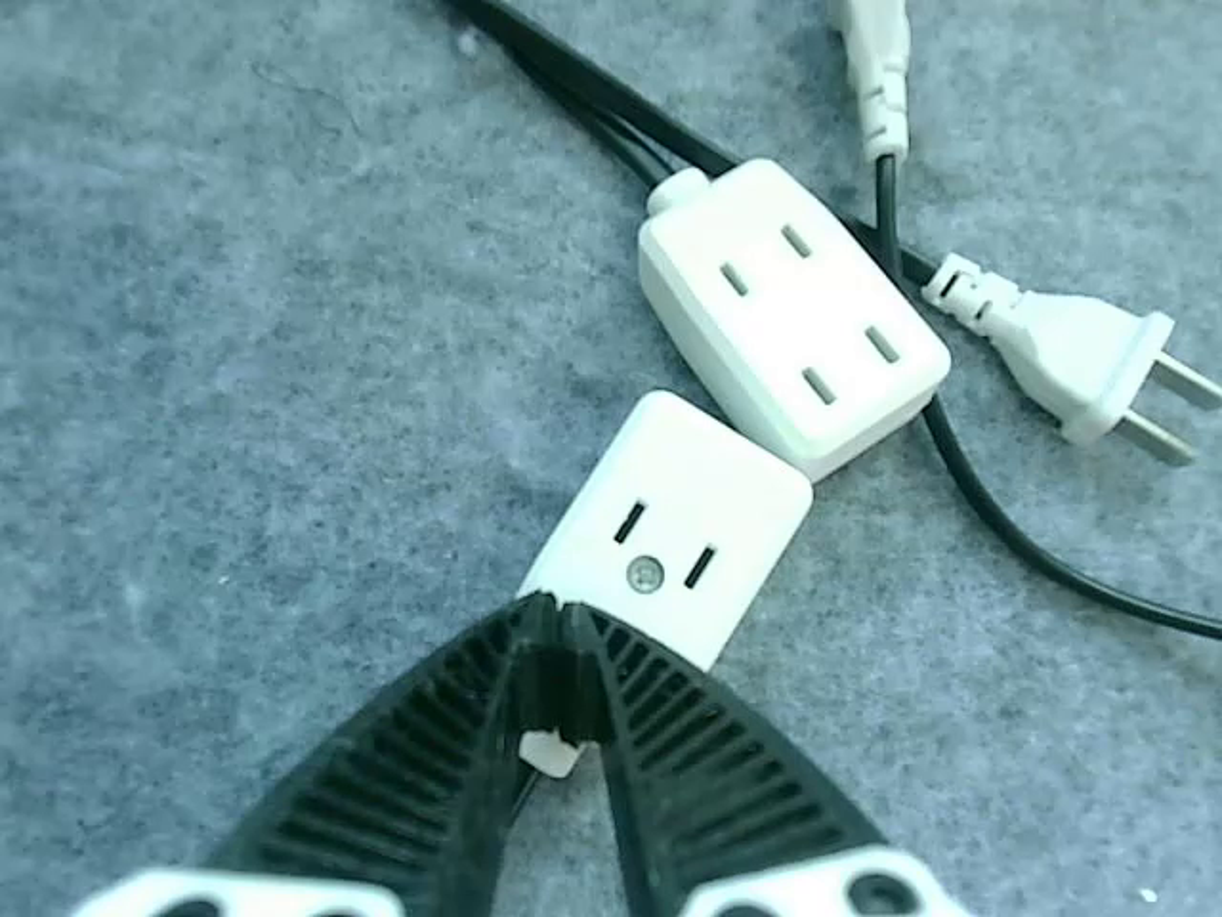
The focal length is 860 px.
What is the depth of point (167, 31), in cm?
15.1
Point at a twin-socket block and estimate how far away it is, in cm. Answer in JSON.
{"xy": [793, 308], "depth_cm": 12.8}
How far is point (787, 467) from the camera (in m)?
0.120
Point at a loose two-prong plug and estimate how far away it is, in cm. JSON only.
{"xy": [1070, 362], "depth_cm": 14.1}
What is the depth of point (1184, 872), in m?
0.134
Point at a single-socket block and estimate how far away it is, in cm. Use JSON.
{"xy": [669, 526], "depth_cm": 11.6}
